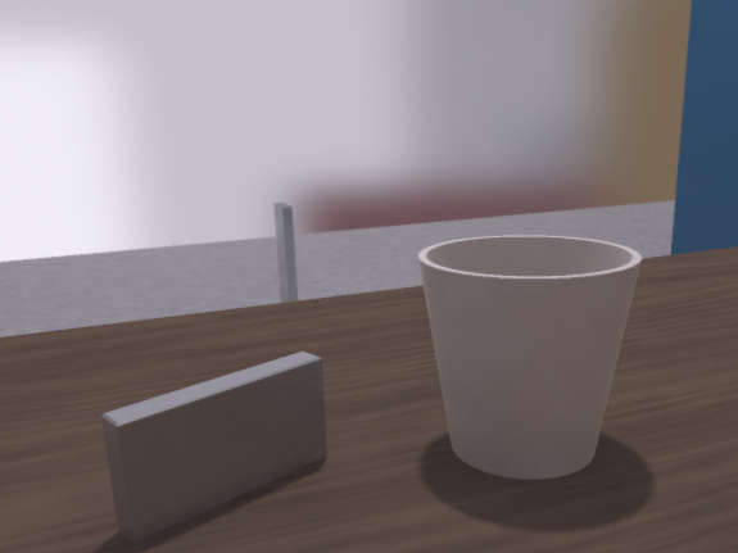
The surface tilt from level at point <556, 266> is 81 deg.
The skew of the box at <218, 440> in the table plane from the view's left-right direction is 43 deg.
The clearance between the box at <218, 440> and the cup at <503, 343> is 4.4 cm.
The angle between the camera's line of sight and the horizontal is 13 deg.
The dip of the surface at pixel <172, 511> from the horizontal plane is 90 deg.
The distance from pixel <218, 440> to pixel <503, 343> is 10.5 cm.
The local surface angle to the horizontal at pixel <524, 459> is 81 deg.
